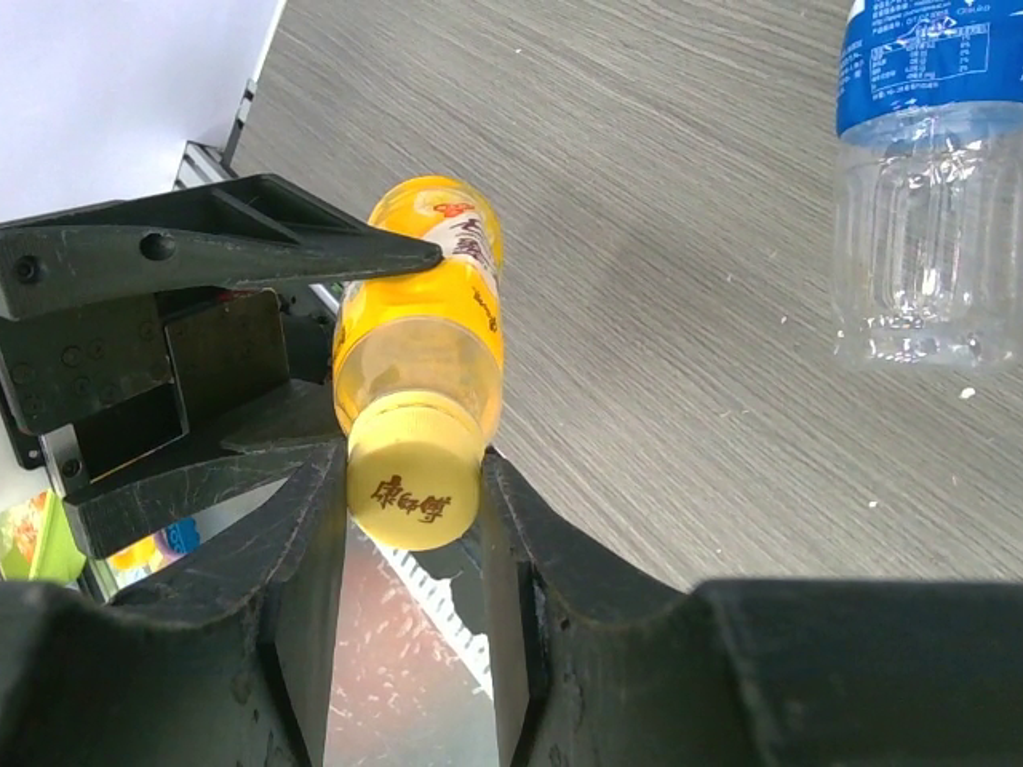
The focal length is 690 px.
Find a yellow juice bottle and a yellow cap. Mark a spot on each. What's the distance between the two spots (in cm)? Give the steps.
Yellow juice bottle: at (421, 331), depth: about 17.8 cm
Yellow cap: at (416, 438), depth: about 13.9 cm
Gap across the image: about 2.4 cm
Depth gap = 17.8 - 13.9 = 3.9 cm
Straight-line distance = sqrt(gap across the image^2 + depth gap^2) = sqrt(2.4^2 + 3.9^2) = 4.6 cm
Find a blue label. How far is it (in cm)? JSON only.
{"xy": [934, 51], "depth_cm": 24.8}
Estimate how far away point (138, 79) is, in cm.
65.5
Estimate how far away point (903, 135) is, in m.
0.257
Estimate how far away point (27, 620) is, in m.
0.040
